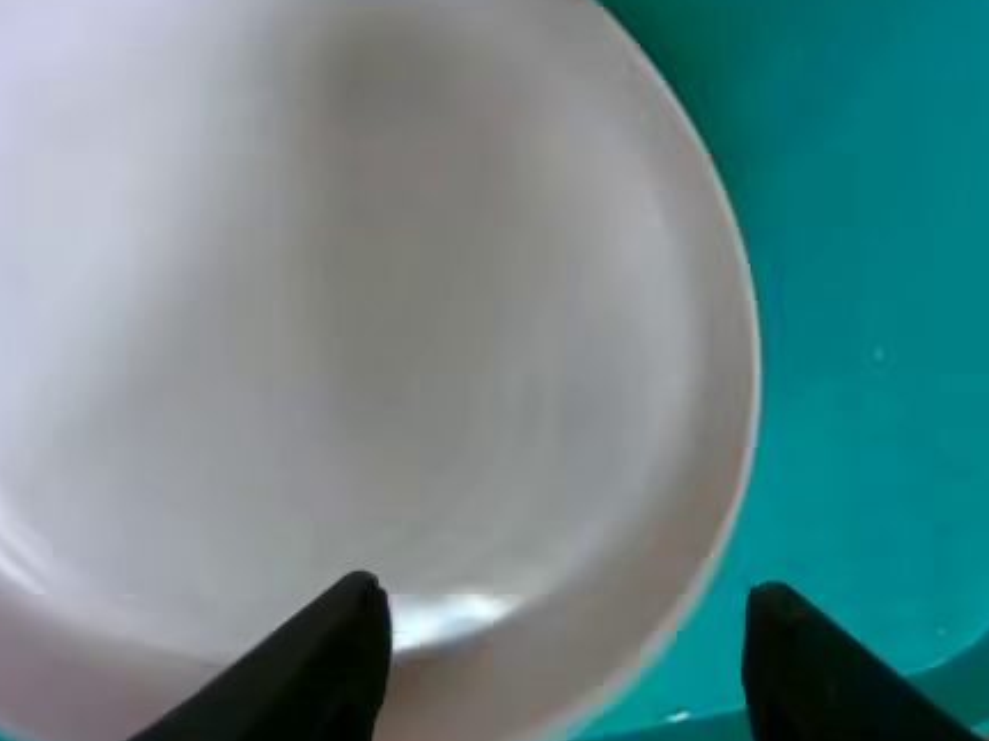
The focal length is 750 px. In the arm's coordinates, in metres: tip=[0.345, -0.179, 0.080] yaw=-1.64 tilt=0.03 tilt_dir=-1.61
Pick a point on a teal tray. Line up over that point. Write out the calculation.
Teal tray: pixel (900, 67)
Going straight down, the gripper lands at: (557, 364)
Offset right in the image ~ 0.065 m
Offset up in the image ~ 0.059 m
Image right, in the arm's axes = (cos(yaw), sin(yaw)) = (cos(-1.64), sin(-1.64)) = (-0.069, -0.998)
Image up, in the arm's axes = (-sin(yaw), cos(yaw)) = (0.998, -0.069)
Move = offset right * image right + offset up * image up = 0.065 * (-0.069, -0.998) + 0.059 * (0.998, -0.069) = (0.054, -0.069) m
Goal = tip + move = (0.345, -0.179) + (0.054, -0.069) = (0.399, -0.248) m
Length of the move = sqrt(0.054**2 + (-0.069)**2) = 0.088 m
Already lined up (within 0.02 m)? 0.088 >= 0.02, so no
